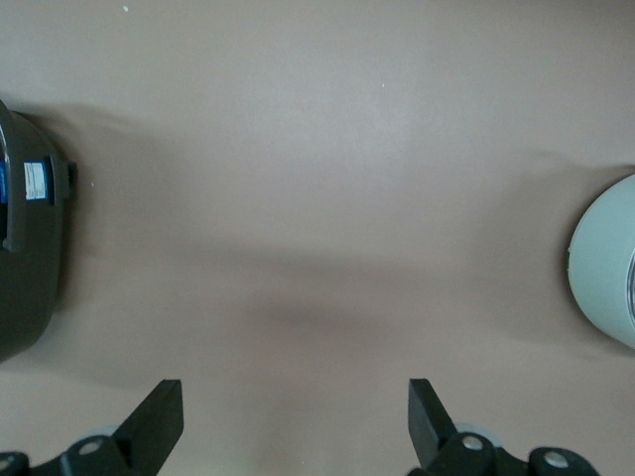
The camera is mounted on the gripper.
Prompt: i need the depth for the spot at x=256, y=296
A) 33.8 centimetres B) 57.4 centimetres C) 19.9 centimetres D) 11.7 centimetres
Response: B) 57.4 centimetres

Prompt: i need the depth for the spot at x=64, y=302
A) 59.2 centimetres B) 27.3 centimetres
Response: A) 59.2 centimetres

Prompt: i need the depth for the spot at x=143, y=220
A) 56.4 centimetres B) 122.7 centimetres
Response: A) 56.4 centimetres

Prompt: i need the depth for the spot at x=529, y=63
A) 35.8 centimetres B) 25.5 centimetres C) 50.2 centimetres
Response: C) 50.2 centimetres

